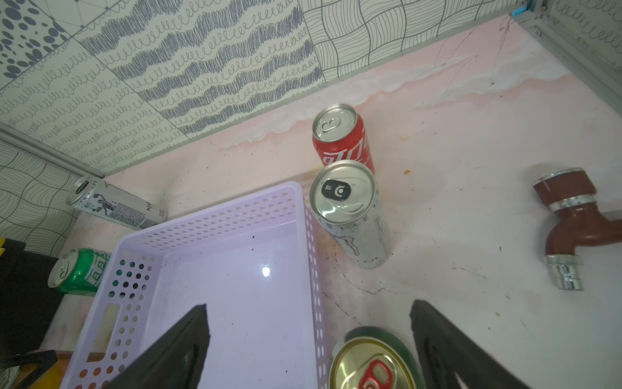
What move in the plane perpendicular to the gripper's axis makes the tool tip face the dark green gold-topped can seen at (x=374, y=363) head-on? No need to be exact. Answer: Shift it 42mm right and 68mm down.
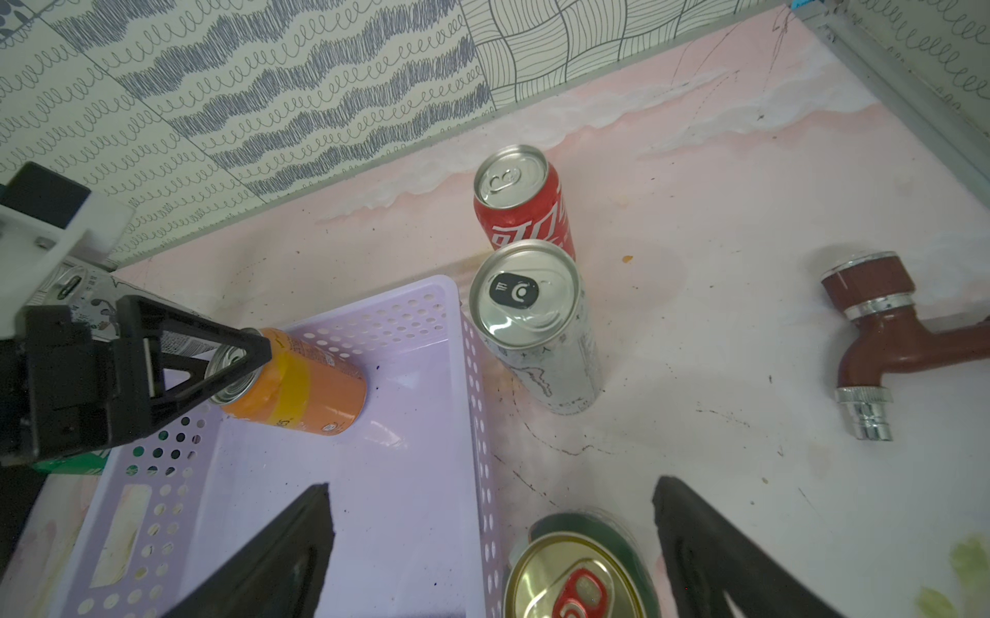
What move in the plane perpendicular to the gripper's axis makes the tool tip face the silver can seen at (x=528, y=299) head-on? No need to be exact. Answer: Shift it 17mm right and 17mm up.
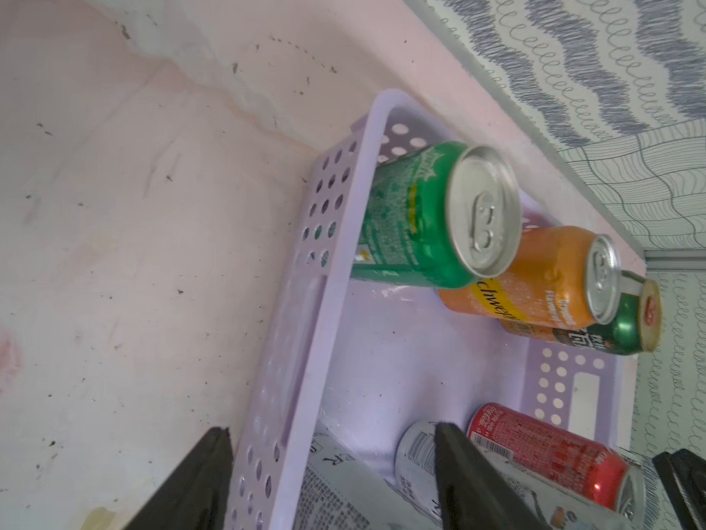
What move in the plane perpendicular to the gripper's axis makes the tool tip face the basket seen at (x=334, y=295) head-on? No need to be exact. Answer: Shift it 1mm right and 9mm up.
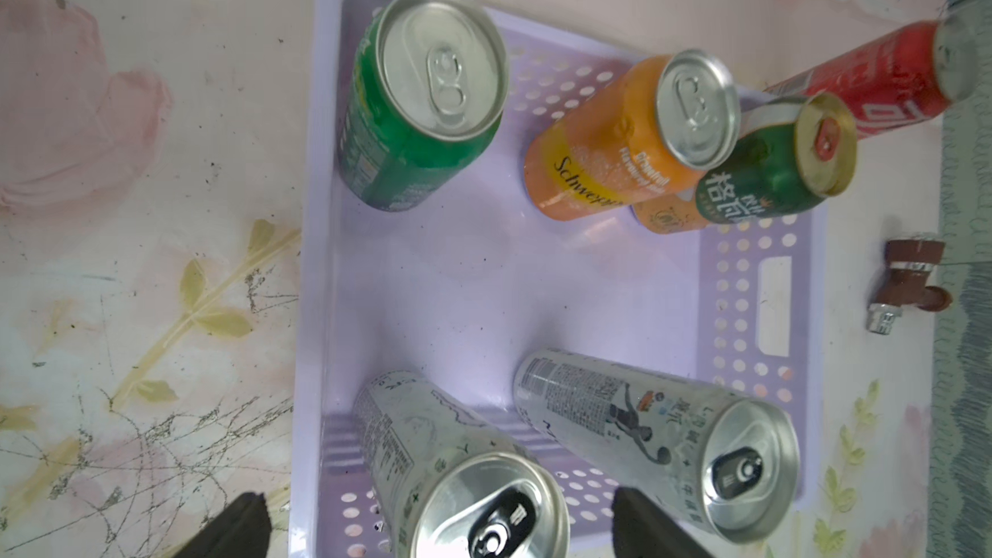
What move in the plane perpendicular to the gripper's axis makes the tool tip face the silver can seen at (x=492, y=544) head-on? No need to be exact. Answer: Shift it 16mm right and 29mm down.
